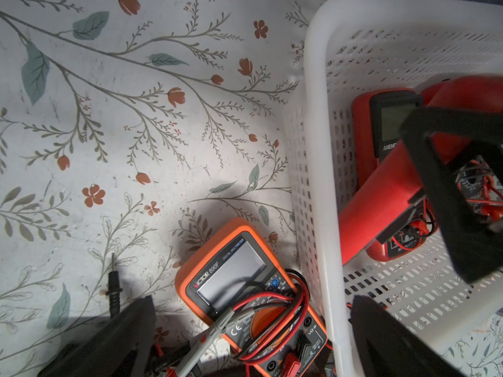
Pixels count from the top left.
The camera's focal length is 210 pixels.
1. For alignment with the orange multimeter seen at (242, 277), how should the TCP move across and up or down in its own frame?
left by 7 millimetres; down by 60 millimetres
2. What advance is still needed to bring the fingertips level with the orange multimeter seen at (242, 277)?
approximately 69 millimetres
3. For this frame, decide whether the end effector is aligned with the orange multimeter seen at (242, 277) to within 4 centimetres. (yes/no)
no
